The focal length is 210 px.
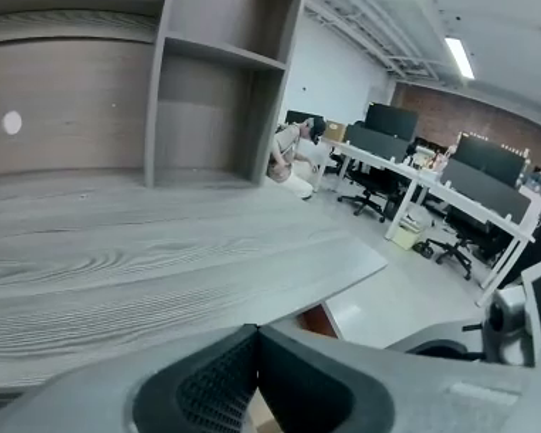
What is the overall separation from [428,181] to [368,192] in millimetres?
1000

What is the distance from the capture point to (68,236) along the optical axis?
8.04 inches

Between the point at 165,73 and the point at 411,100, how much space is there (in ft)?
19.217

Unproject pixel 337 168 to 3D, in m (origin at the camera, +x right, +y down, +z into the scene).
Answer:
(1.228, -0.890, 3.826)

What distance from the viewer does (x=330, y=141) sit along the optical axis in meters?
2.589

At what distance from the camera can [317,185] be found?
296.7 centimetres

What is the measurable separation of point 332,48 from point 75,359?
4.713 meters

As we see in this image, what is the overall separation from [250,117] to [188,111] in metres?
0.153

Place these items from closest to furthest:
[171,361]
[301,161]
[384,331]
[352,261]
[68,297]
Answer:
[171,361]
[68,297]
[352,261]
[384,331]
[301,161]

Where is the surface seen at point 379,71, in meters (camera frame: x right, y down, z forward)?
(2.505, -3.289, 4.095)

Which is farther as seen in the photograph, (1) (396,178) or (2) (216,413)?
(1) (396,178)

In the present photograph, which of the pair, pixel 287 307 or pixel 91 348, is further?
pixel 287 307

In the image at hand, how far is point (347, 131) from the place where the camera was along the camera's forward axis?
2.500 metres

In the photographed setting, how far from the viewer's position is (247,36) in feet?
1.401

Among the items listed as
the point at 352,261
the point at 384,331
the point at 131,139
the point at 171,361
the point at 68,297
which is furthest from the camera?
the point at 384,331

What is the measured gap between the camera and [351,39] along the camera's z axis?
3330 millimetres

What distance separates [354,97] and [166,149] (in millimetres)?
4749

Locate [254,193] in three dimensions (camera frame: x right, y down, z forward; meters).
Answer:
(-0.034, -0.050, 0.463)

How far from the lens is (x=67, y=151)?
0.339 meters

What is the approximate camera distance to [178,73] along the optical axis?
15.70 inches

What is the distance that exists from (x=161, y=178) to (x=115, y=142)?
0.137 meters

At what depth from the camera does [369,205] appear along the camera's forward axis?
280.1 centimetres

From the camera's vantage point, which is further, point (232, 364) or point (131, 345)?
point (131, 345)
